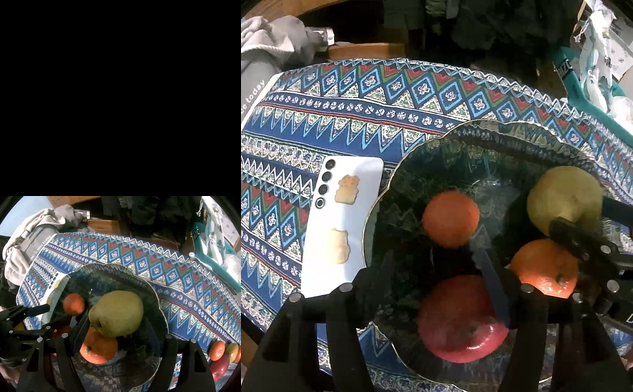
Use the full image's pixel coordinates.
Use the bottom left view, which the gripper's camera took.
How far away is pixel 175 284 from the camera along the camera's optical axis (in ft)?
0.49

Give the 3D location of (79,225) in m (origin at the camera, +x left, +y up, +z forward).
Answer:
(0.298, 0.548, 0.554)

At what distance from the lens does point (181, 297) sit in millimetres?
136

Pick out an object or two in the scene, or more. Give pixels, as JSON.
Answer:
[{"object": "teal bag", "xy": [210, 253]}, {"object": "yellow-green pear", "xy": [117, 313]}, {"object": "yellow fruit", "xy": [232, 351]}, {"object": "glass bowl", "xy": [152, 304]}, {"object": "red apple", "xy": [220, 368]}]

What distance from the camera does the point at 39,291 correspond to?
0.25m

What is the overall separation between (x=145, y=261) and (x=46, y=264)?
35.2 cm

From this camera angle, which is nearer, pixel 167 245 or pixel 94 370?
pixel 94 370

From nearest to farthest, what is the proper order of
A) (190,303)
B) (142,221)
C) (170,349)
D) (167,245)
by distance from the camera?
(170,349) → (190,303) → (142,221) → (167,245)

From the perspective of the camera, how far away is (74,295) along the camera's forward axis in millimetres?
173

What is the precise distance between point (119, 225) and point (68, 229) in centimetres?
37.0

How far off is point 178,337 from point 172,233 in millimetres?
598

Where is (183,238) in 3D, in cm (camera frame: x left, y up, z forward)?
(-40.2, 33.1, 37.9)

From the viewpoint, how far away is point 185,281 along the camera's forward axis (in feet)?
0.46

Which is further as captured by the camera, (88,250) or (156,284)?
(88,250)

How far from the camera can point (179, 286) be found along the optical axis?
0.468 feet

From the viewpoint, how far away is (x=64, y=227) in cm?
43.8

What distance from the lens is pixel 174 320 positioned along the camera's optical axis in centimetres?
12.9

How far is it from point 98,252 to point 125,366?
0.26m
